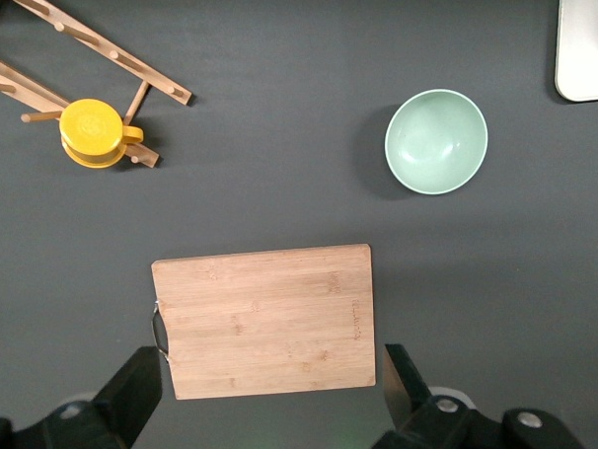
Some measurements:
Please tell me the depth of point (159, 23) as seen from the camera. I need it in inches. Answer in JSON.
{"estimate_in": 20.2}

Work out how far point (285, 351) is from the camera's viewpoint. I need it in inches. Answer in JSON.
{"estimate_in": 23.9}

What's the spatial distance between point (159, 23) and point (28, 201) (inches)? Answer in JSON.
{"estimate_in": 12.8}

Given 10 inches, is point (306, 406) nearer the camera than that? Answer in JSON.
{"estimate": false}

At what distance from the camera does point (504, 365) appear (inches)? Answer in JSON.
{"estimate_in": 24.8}

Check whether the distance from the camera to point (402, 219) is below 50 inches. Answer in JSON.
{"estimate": true}

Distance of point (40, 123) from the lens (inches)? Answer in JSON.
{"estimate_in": 21.3}

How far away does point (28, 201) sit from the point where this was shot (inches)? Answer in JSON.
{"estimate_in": 22.2}

